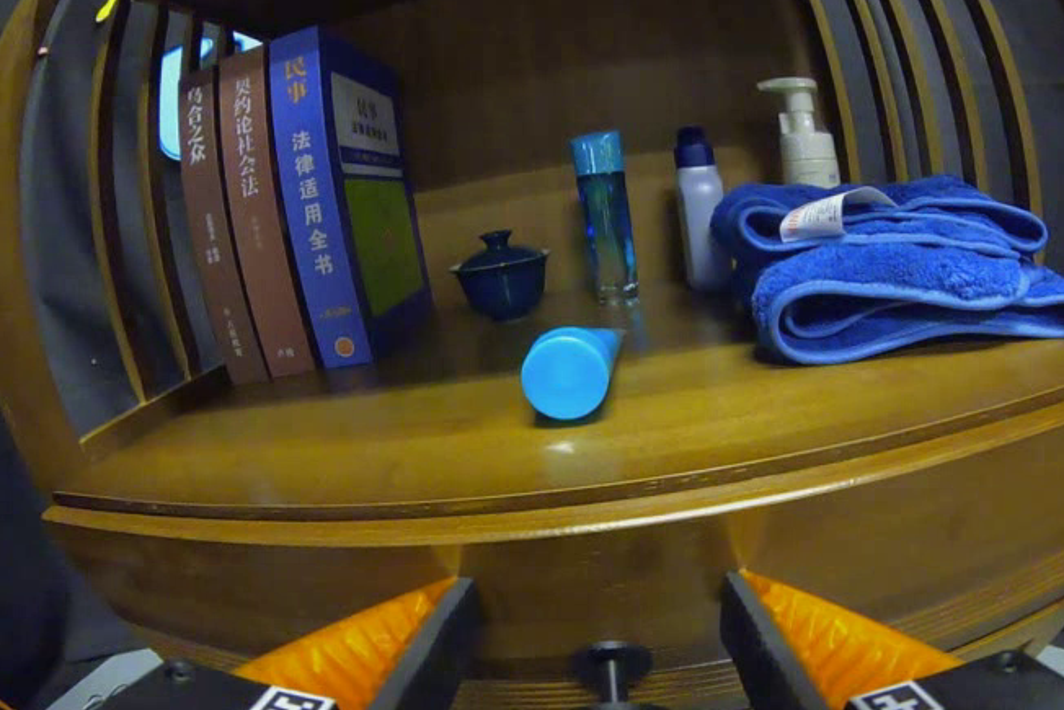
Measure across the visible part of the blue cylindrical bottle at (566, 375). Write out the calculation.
Actual size ≈ 3.2 cm
Edge pixels: (519, 375), (612, 375)
Size in the image = 612 - 519 = 93 px
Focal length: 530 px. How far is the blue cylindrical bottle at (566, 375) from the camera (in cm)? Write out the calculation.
Depth = focal length × actual size / size in the image = 530 × 3.2 / 93 = 18.2 cm
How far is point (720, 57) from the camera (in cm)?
40.9
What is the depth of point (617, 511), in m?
0.134
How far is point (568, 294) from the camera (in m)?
0.450
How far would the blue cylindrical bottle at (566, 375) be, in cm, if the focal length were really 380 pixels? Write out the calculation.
Depth = focal length × actual size / size in the image = 380 × 3.2 / 93 = 13.1 cm
